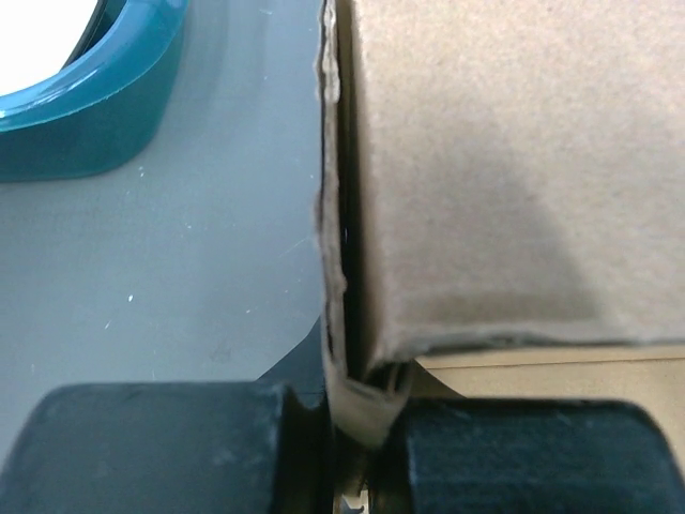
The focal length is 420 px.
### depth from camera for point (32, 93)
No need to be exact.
7 in

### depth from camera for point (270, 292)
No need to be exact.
9 in

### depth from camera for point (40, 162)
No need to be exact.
10 in

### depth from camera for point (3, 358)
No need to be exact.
9 in

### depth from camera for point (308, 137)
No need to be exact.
11 in

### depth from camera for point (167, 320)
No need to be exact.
9 in

